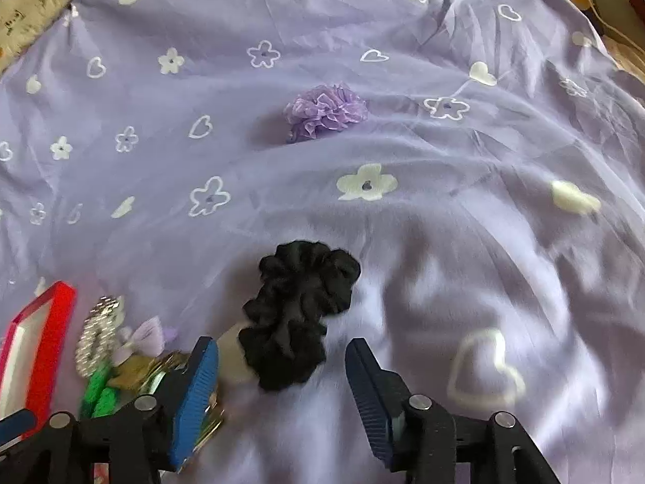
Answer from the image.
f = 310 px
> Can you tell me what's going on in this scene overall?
A gripper with blue-lined jaws is poised over a lavender cloth printed with pale hearts and flowers, with a gathered black scrunchie in front of it. A ruffled purple accessory lies farther back. At the lower left there is a red-edged box beside a small cluster of shiny and colorful trinkets.
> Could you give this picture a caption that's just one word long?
Accessories
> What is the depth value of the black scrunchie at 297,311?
From the lens, the black scrunchie at 297,311 is about 152 mm away.
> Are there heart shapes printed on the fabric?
Yes, pale hearts are scattered across the fabric.
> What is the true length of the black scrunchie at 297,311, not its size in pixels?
The overall length of the black scrunchie at 297,311 works out to 85 mm.
